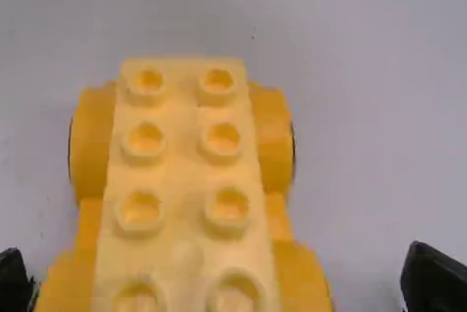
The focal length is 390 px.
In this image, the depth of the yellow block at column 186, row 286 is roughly 6.6 cm.
